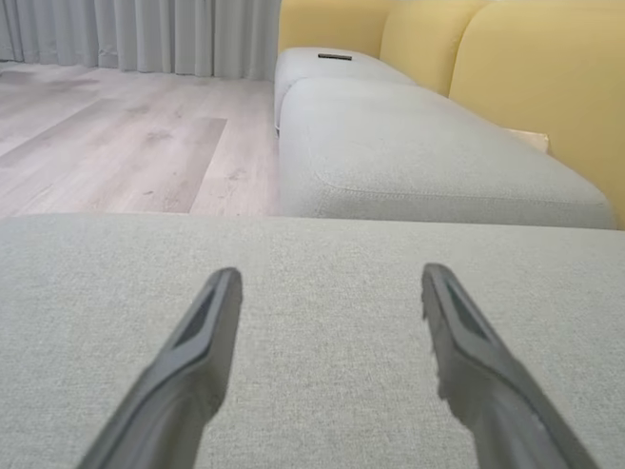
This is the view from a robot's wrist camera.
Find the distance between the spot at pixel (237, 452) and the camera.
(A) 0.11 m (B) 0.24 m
B
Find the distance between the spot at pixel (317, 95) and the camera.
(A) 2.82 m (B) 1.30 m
B
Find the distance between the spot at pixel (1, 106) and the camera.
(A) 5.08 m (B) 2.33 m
B
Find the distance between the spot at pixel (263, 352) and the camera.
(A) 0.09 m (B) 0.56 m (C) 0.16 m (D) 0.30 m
D
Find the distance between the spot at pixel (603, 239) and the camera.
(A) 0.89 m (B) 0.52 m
B
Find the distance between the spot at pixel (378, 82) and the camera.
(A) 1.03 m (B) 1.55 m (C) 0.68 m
B
